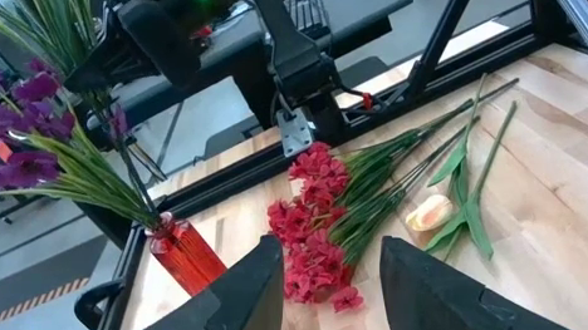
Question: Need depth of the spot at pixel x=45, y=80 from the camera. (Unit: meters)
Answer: That's 0.331 m.

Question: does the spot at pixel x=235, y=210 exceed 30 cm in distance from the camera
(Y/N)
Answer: Y.

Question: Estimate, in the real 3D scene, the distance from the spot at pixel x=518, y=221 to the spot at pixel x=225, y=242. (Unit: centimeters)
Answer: Straight line: 37.3 cm.

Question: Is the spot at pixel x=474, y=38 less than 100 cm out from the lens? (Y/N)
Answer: Y.

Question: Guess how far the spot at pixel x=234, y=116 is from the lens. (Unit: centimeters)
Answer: That's 330.0 cm.

